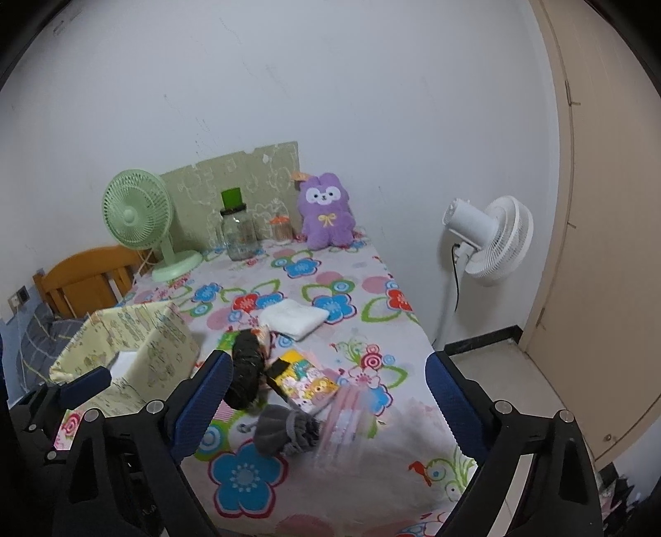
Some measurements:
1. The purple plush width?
122 mm
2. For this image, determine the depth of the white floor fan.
585 mm
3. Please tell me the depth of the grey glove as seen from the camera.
200 mm
